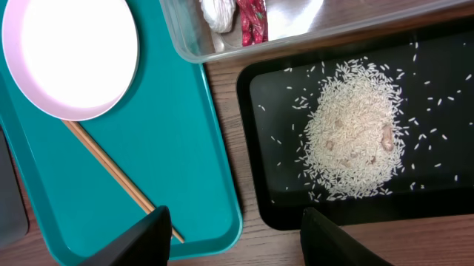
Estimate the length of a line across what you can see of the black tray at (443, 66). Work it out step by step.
Real span ≈ 19.6 cm
Edge pixels: (354, 43), (370, 222)
Span in the image = √((370 − 354)² + (222 − 43)²) = 180 px
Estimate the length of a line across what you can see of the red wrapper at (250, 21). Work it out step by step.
Real span ≈ 2.8 cm
Edge pixels: (241, 23), (266, 19)
Span in the image = √((266 − 241)² + (23 − 19)²) = 25 px
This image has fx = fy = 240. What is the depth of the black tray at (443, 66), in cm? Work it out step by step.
Depth = focal length × real span / span in the image = 240 × 19.6 / 180 = 26.1 cm
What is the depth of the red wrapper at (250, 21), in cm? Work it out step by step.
Depth = focal length × real span / span in the image = 240 × 2.8 / 25 = 26.9 cm
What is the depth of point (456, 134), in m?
0.258
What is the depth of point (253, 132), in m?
0.292
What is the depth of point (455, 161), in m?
0.262
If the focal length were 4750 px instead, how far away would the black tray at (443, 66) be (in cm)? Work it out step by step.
Depth = focal length × real span / span in the image = 4750 × 19.6 / 180 = 517.2 cm
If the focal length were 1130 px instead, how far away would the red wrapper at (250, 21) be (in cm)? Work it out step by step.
Depth = focal length × real span / span in the image = 1130 × 2.8 / 25 = 126.6 cm
